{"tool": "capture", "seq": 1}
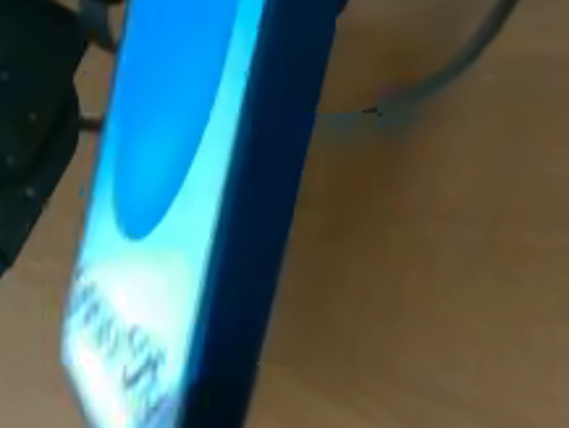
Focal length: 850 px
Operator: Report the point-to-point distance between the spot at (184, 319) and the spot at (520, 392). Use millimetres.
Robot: 461 mm
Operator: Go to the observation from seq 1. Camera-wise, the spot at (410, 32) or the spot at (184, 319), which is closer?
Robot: the spot at (184, 319)
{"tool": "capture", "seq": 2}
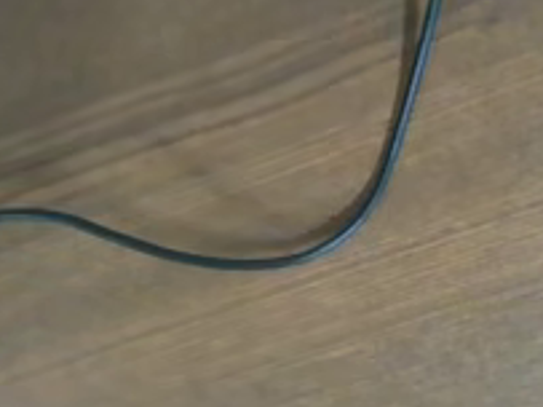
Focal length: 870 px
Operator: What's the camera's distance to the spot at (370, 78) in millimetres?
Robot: 353 mm
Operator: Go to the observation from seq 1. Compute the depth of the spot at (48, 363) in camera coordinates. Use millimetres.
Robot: 866 mm
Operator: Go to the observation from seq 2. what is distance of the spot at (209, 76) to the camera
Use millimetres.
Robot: 372 mm
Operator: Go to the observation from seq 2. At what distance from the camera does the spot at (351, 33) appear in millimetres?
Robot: 355 mm
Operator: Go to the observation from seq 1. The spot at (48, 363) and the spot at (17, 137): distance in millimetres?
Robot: 678 mm
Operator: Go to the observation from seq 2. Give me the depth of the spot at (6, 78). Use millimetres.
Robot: 399 mm
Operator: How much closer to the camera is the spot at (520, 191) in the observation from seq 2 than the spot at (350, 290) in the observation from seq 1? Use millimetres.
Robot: 380 mm
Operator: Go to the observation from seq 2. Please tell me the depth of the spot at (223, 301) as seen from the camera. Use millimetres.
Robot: 369 mm
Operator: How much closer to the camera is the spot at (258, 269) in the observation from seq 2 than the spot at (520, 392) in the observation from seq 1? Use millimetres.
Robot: 149 mm
